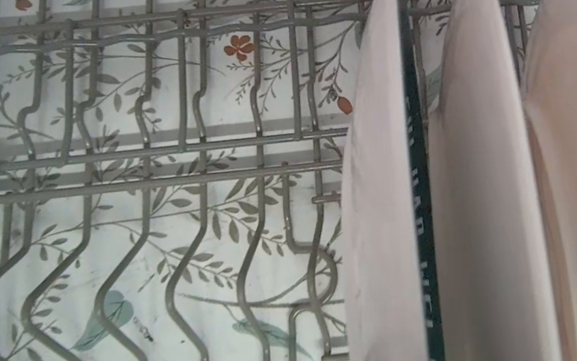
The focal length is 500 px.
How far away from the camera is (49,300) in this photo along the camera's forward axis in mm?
287

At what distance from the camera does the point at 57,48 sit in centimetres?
29.9

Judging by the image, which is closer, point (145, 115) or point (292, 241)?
point (292, 241)

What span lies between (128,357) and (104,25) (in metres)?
0.162

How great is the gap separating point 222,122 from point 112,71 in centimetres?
6.6

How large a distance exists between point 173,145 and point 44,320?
98 millimetres

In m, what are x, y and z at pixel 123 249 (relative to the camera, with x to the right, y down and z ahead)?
(-0.077, 0.030, 0.282)

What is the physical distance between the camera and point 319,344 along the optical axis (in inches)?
10.05

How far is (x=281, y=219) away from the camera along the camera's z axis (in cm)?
26.6

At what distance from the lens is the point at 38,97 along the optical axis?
0.987 ft

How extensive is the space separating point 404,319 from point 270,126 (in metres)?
0.198

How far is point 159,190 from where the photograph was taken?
28.1 cm

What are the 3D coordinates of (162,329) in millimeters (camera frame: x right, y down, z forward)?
(-56, 66, 273)

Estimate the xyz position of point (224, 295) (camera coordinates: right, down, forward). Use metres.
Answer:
(-0.028, 0.051, 0.268)

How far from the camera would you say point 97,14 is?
0.300 meters

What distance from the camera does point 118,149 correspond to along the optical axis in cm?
28.8

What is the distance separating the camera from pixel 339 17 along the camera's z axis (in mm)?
269

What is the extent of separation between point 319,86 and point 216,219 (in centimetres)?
8.2

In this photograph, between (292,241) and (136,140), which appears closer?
(292,241)

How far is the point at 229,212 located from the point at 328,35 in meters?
0.101
